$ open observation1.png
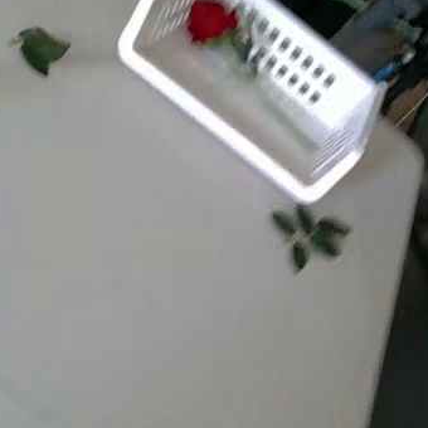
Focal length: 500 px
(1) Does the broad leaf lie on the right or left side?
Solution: left
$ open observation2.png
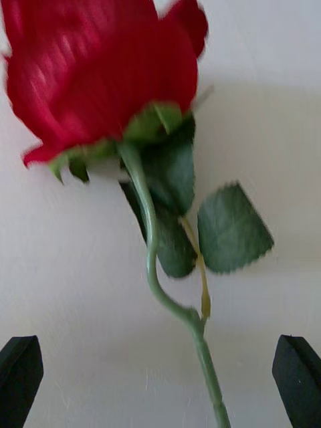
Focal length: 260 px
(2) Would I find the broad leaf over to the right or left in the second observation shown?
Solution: right
